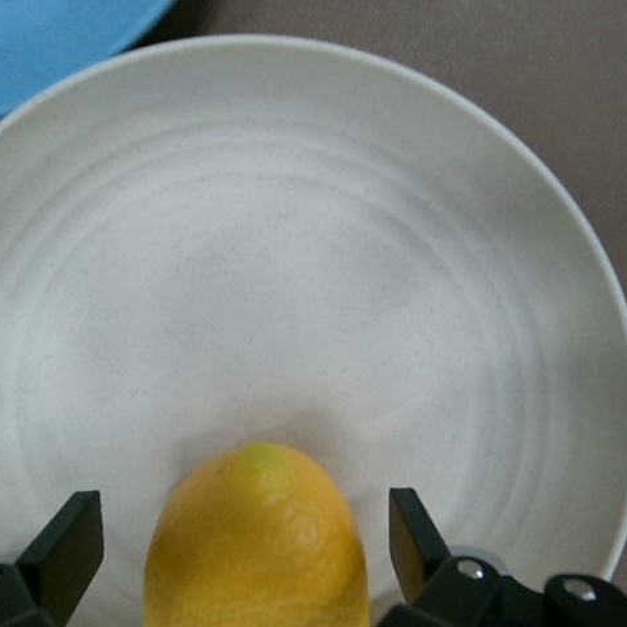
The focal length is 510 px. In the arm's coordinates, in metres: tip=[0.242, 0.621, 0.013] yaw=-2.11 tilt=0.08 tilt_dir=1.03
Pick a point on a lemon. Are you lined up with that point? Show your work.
Lemon: at (256, 544)
Going straight down, the gripper lands at: (245, 499)
Error right in the image ≈ 0.008 m
Error up in the image ≈ 0.008 m (measured in the arm's xy plane; from this camera angle, the point appears below the landing spot)
Image right, in the arm's axes = (cos(yaw), sin(yaw)) = (cos(-2.11), sin(-2.11)) = (-0.513, -0.858)
Image up, in the arm's axes = (-sin(yaw), cos(yaw)) = (0.858, -0.513)
Move = error right × image right + error up × image up = 0.008 × (-0.513, -0.858) + 0.008 × (0.858, -0.513) = (0.003, -0.011) m
New position = tip + move = (0.242, 0.621) + (0.003, -0.011) = (0.245, 0.610) m
Length of the move = √(0.003² + (-0.011)²) = 0.011 m
Lined up (within 0.02 m)? 0.011 < 0.02, so yes
